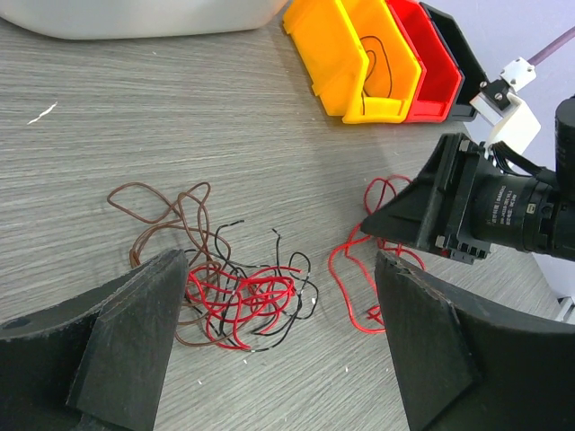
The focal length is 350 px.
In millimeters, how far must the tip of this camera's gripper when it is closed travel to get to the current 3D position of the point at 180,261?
41

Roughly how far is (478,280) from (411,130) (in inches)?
9.14

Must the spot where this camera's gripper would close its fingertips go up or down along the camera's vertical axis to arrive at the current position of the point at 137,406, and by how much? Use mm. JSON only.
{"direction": "down", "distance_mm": 36}

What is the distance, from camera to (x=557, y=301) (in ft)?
1.98

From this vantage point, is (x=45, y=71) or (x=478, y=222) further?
(x=478, y=222)

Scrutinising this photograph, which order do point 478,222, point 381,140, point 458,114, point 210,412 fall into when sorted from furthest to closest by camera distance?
point 458,114
point 381,140
point 478,222
point 210,412

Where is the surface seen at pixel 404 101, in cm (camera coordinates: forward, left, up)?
(43.5, -14.4, 14.4)

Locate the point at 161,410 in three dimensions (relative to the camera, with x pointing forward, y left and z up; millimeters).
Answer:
(202, 73, -112)

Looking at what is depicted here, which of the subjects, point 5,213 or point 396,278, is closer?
point 396,278

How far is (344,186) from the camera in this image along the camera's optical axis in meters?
0.38

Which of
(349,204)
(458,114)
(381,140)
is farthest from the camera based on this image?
(458,114)

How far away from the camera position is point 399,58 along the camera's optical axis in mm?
433

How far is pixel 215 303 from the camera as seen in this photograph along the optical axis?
0.23 m

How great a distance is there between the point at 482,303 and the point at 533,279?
2.009 feet

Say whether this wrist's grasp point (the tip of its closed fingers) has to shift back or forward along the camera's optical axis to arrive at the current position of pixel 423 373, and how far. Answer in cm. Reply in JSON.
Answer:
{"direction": "back", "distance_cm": 5.0}

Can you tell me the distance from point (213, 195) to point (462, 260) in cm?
21.5

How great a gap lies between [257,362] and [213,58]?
0.902 ft

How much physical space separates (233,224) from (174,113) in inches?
4.06

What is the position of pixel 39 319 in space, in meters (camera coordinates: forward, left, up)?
(0.077, 0.055, -0.022)

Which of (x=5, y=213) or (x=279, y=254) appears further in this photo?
(x=279, y=254)

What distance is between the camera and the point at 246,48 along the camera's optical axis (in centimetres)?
37.3

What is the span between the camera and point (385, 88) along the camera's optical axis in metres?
0.45

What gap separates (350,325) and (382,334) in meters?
0.04

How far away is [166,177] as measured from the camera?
0.26m

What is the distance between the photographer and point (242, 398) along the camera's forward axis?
23.2 cm

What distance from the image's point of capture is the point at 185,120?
29.1cm

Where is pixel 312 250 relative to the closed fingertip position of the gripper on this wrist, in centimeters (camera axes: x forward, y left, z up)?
(16.7, -2.5, -1.2)
